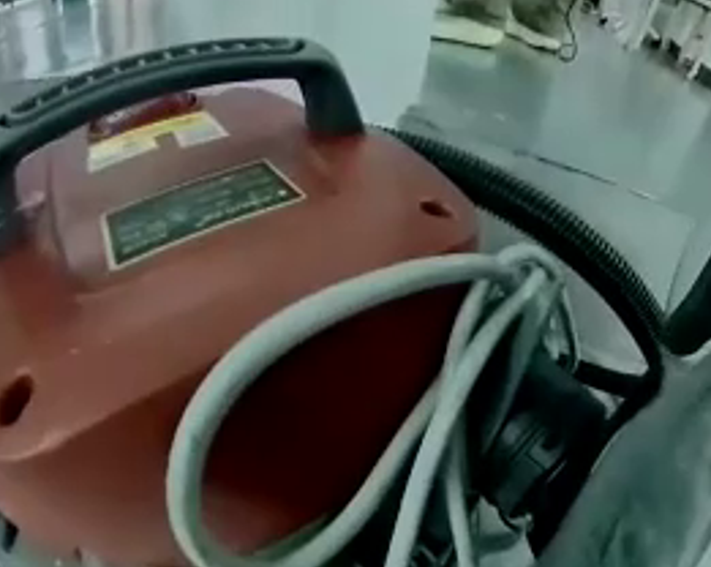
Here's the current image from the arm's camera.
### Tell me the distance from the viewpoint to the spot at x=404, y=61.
~55.7 centimetres

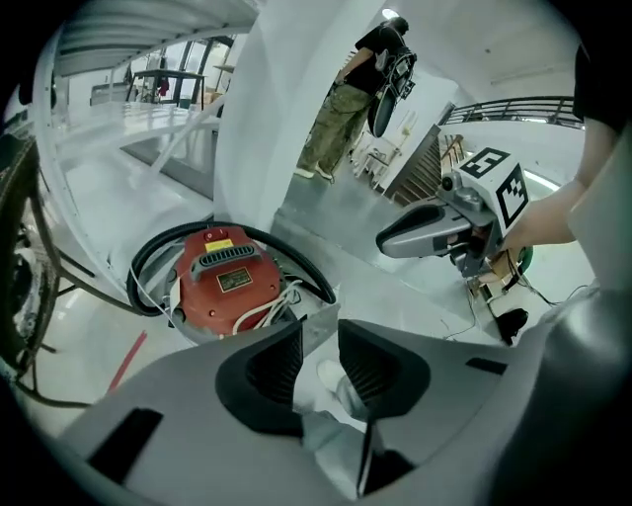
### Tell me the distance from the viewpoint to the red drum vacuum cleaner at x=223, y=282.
~26.3 centimetres

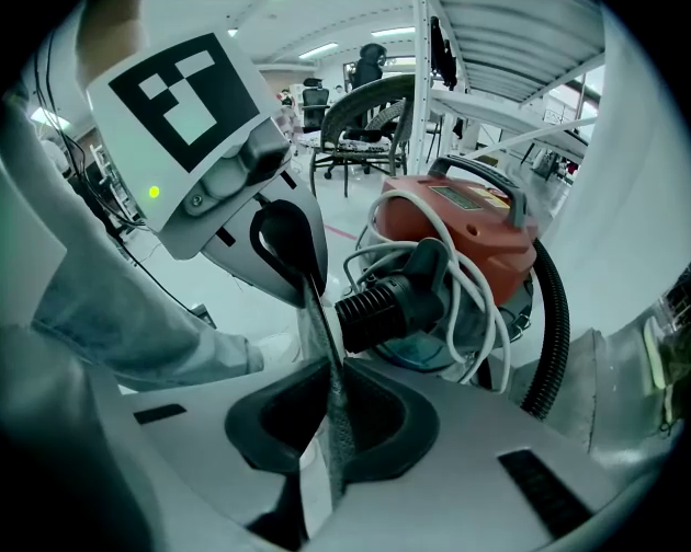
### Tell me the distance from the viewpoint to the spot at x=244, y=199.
~9.8 centimetres

